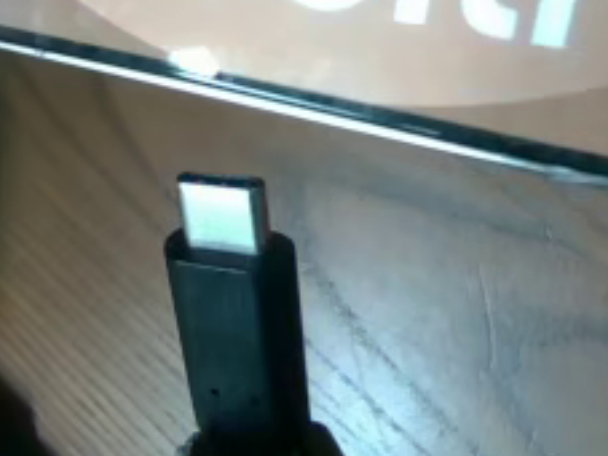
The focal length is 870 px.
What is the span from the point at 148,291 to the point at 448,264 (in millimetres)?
124

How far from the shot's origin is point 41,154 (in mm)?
372

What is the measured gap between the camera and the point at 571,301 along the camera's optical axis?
0.288 metres

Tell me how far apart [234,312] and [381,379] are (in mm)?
237

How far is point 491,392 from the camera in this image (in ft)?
0.987

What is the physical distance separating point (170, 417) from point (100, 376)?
3.7 centimetres

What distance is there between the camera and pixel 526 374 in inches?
11.65

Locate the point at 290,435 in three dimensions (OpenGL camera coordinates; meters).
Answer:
(-0.002, -0.021, -0.091)

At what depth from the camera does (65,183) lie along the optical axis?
368 millimetres

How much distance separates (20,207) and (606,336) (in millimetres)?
245

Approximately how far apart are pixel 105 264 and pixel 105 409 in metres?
0.061

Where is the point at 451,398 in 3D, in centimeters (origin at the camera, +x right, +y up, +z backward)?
(5.0, -5.8, -30.6)

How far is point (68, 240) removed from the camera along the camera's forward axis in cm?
36.9

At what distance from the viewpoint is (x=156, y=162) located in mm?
349

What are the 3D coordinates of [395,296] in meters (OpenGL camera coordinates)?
(0.031, -0.024, -0.312)

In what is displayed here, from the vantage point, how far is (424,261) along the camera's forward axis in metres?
0.307

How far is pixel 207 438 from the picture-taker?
0.296 feet
